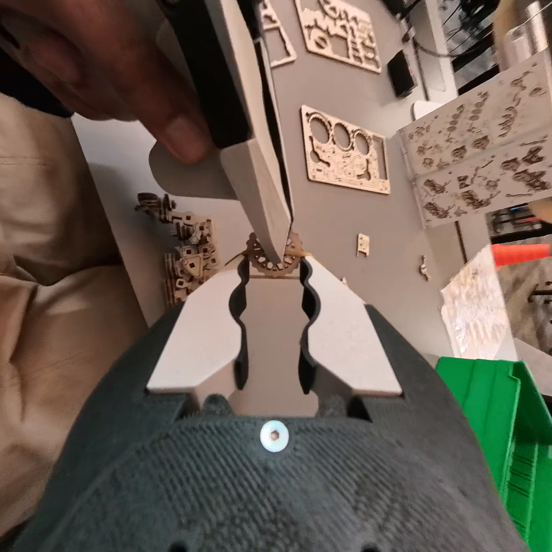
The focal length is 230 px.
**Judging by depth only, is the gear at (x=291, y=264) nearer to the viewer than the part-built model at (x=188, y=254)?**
yep

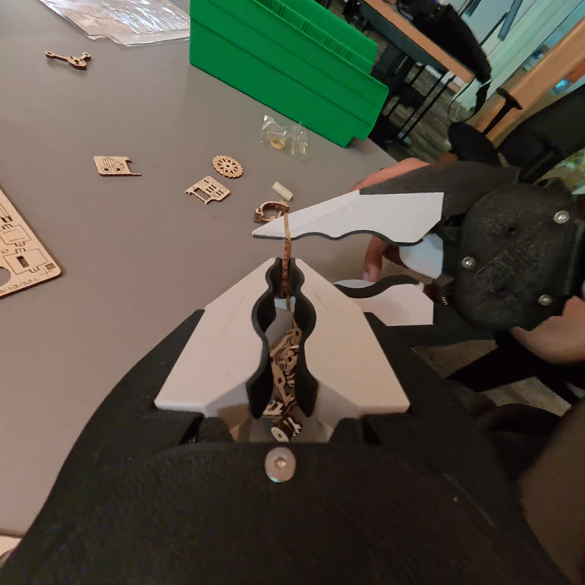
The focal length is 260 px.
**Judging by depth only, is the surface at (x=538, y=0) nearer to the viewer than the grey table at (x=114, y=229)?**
nope

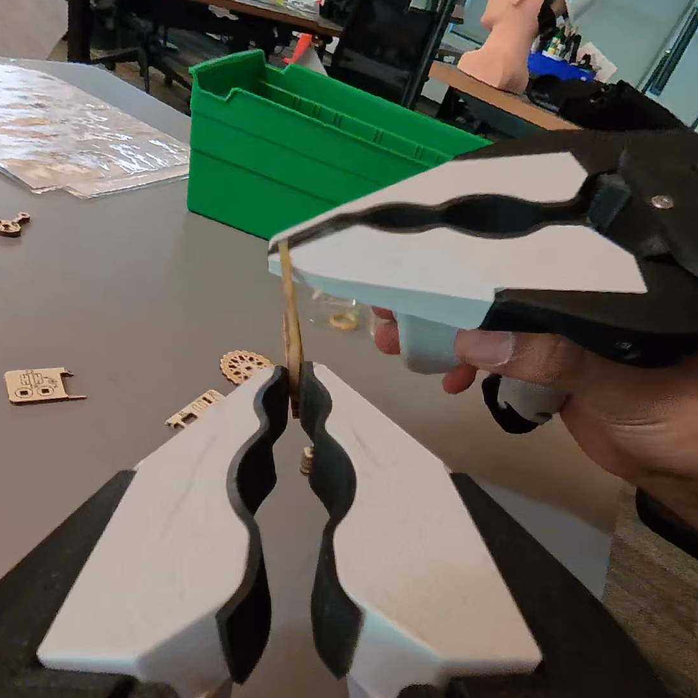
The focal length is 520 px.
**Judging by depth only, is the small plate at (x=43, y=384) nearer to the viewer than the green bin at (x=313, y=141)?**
yep

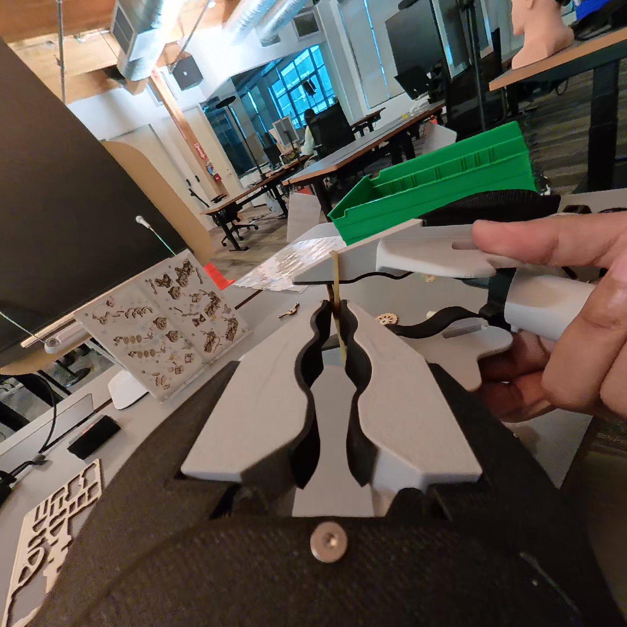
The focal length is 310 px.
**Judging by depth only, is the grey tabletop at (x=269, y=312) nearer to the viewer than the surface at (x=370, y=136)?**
yep

